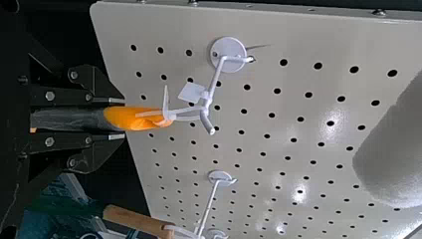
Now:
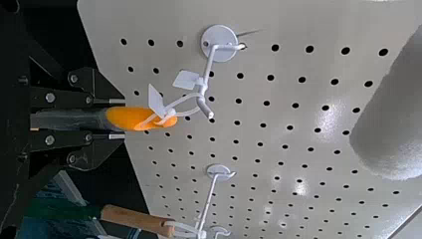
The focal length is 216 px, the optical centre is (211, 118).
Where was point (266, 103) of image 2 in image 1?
[271, 115]
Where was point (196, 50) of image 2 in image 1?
[205, 59]
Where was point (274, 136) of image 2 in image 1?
[277, 147]
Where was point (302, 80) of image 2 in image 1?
[308, 95]
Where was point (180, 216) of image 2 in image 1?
[180, 217]
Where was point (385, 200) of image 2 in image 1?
[385, 216]
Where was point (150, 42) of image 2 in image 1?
[160, 49]
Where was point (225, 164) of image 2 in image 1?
[227, 171]
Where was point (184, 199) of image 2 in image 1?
[185, 201]
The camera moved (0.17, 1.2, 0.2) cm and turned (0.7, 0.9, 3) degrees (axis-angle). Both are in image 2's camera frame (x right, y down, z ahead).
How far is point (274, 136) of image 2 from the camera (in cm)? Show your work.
Match in image 1: (277, 147)
Lens distortion: small
With the camera's turn undone = (277, 147) rotated by (-0.7, -0.9, -3) degrees = (275, 146)
Disparity in y = 146 - 136 = 10 px
Pixels from centre = 146 - 118 = 28 px
Depth = (focal length * move down - pixels from centre * move ahead) / disparity = (216 * 1.2 - 28 * 0.2) / 10 = (259.2 - 5.6) / 10 = 253.6 / 10 = 25.4 cm
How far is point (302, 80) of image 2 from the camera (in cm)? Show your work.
Match in image 1: (308, 95)
Lens distortion: small
With the camera's turn undone = (308, 95) rotated by (-0.7, -0.9, -3) degrees = (303, 93)
Disparity in y = 93 - 80 = 13 px
Pixels from centre = 93 - 118 = -25 px
Depth = (focal length * move down - pixels from centre * move ahead) / disparity = (216 * 1.2 - (-25) * 0.2) / 13 = (259.2 - (-5)) / 13 = 264.2 / 13 = 20.3 cm
